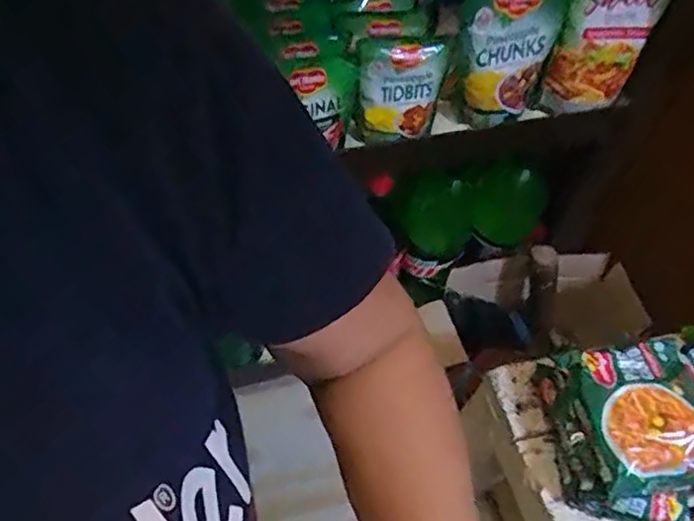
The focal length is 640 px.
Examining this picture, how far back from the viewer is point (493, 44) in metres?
0.637

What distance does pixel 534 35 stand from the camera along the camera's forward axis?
2.112 ft

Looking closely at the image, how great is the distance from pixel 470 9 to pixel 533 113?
0.149 metres

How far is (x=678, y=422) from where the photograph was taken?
1.789 ft

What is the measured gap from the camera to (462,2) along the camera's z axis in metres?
0.616

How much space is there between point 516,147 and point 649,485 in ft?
1.303

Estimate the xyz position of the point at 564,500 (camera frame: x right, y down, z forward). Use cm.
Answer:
(20.2, 22.2, 59.8)

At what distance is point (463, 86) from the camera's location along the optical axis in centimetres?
67.0

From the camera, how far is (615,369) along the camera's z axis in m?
0.592

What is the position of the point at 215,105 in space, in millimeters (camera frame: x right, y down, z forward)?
(-50, -59, 246)

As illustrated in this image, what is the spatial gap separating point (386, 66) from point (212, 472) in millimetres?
477

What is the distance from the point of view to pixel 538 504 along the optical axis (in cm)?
61.2

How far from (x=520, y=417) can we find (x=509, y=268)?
0.961ft

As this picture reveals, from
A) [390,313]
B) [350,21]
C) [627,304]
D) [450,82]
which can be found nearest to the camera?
[390,313]

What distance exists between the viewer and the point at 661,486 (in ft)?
1.805

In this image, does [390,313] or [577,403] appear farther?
[577,403]

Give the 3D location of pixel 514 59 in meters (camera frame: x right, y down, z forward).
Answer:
(0.169, -0.203, 0.652)

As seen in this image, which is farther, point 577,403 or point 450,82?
point 450,82

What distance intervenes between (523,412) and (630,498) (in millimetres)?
125

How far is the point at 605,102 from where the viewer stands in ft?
2.265

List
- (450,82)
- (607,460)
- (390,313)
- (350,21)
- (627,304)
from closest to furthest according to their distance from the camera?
(390,313), (607,460), (350,21), (450,82), (627,304)

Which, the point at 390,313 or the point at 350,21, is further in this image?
the point at 350,21

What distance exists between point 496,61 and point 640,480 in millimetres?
413
